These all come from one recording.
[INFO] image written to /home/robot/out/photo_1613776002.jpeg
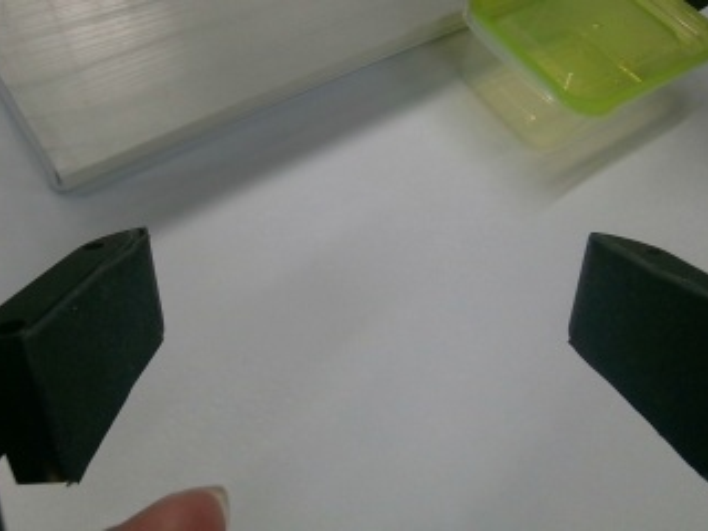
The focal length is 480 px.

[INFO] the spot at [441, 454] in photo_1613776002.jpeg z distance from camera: 21 cm.
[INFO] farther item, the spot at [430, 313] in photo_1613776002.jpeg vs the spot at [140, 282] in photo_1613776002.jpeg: The spot at [430, 313] in photo_1613776002.jpeg.
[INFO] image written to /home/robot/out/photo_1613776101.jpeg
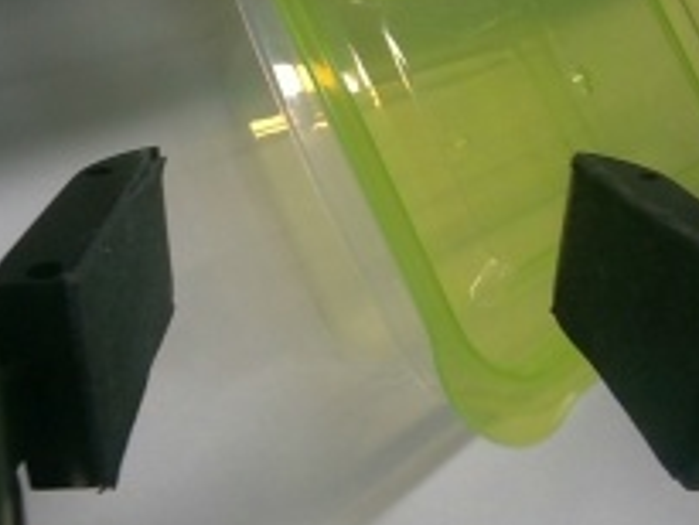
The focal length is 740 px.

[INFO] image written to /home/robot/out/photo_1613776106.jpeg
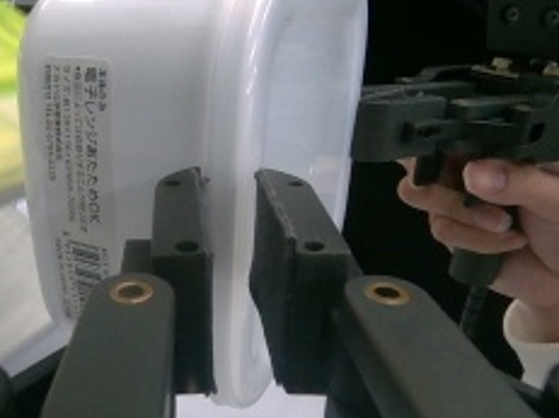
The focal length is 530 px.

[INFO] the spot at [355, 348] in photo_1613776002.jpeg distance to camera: 22 cm.
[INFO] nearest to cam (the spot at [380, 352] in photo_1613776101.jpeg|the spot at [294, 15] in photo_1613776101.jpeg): The spot at [294, 15] in photo_1613776101.jpeg.
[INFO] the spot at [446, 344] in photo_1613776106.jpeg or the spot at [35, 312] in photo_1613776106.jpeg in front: The spot at [446, 344] in photo_1613776106.jpeg.
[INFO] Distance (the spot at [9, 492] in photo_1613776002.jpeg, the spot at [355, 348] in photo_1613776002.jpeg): 14 cm.
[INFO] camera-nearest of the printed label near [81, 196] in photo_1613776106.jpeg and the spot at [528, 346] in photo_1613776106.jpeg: The printed label near [81, 196] in photo_1613776106.jpeg.
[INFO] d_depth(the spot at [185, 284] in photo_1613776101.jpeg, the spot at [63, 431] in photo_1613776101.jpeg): 8 cm.
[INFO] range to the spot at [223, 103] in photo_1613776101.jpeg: 17 cm.
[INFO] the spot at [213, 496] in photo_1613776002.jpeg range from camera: 18 cm.
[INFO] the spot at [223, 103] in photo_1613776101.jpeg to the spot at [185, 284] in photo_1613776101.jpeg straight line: 5 cm.
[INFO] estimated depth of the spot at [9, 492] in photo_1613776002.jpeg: 17 cm.
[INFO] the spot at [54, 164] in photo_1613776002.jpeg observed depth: 23 cm.
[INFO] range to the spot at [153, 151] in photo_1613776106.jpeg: 13 cm.
